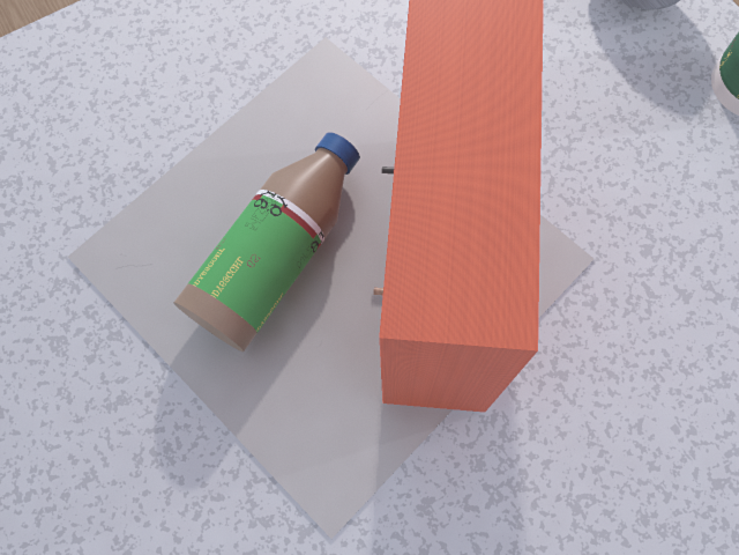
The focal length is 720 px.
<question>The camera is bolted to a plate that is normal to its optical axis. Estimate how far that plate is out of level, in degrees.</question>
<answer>19 deg</answer>
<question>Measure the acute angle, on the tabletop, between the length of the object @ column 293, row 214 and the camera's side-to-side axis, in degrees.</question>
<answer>57 deg</answer>
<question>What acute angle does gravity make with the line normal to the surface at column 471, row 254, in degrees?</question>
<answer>0 deg</answer>
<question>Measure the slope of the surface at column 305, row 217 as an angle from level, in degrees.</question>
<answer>37 deg</answer>
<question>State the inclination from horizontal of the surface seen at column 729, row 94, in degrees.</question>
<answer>89 deg</answer>
